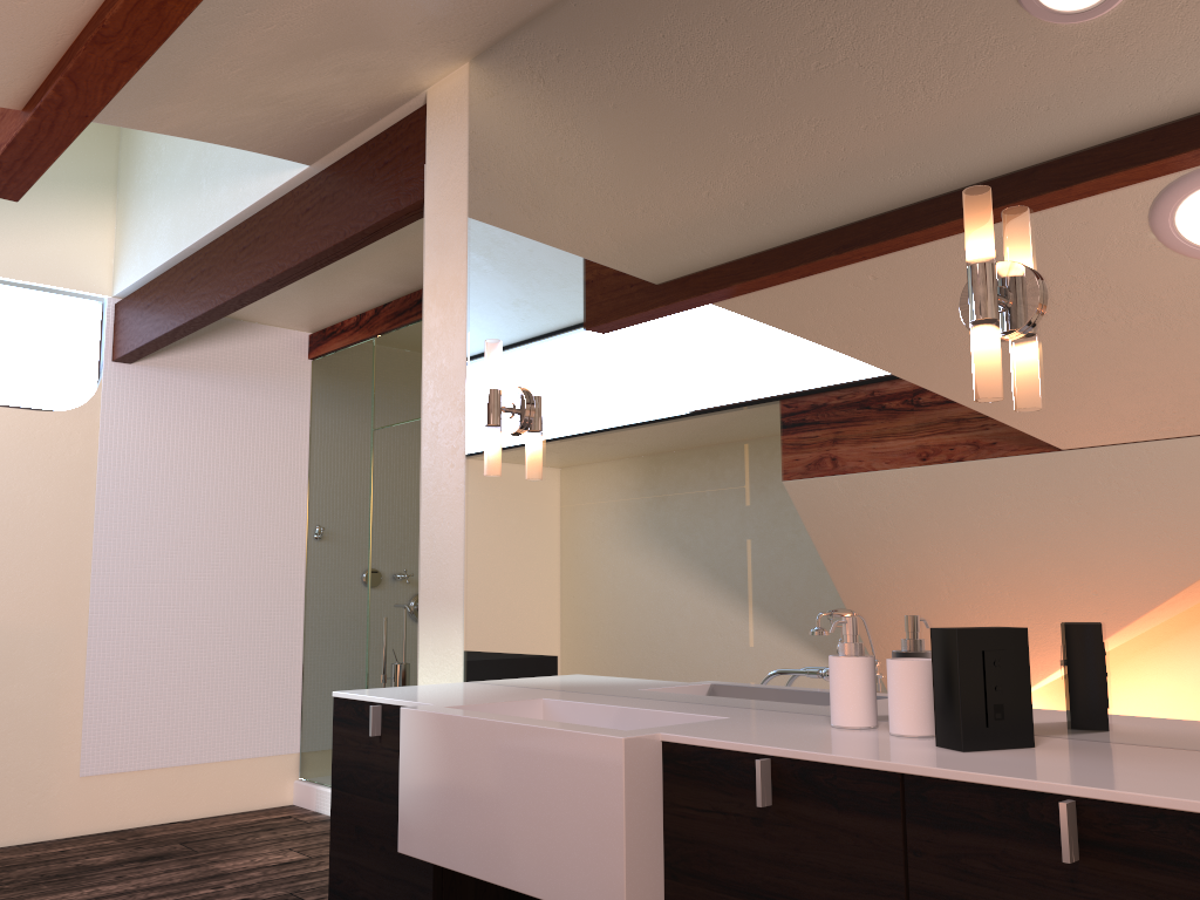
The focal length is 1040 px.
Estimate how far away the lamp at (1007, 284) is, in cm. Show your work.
Edges: (991, 187), (983, 402)
Physical span: about 32.9 cm
Span in the image = sqrt((991 - 983)^2 + (402 - 187)^2) = 215 px
Depth = focal length * physical span / span in the image = 1040 * 32.9 / 215 = 159.1 cm
